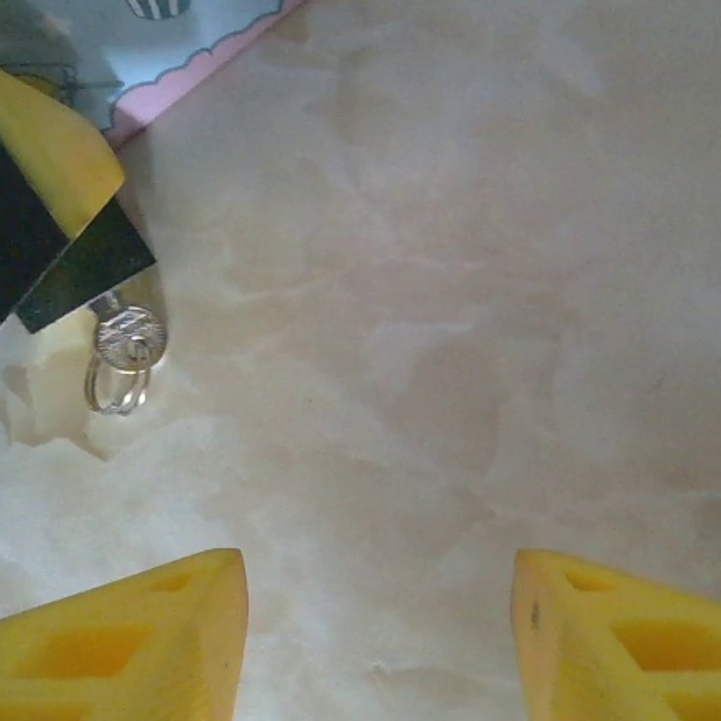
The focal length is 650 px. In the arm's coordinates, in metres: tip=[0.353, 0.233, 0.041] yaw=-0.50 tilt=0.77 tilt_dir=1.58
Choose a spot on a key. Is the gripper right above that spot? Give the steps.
Key: pixel (122, 348)
Where the gripper would land: (447, 557)
Gap right in the image ≈ -0.081 m
Gap up in the image ≈ 0.047 m
Image right, in the arm's axes = (cos(yaw), sin(yaw)) = (cos(-0.50), sin(-0.50)) = (0.878, -0.479)
Image up, in the arm's axes = (-sin(yaw), cos(yaw)) = (0.479, 0.878)
Move = gap right × image right + gap up × image up = -0.081 × (0.878, -0.479) + 0.047 × (0.479, 0.878) = (-0.049, 0.080) m
Goal = tip + move = (0.353, 0.233) + (-0.049, 0.080) = (0.304, 0.313) m
Distance to move = √((-0.049)² + 0.080²) = 0.094 m
Lined up (within 0.02 m)? 0.094 ≥ 0.02, so no
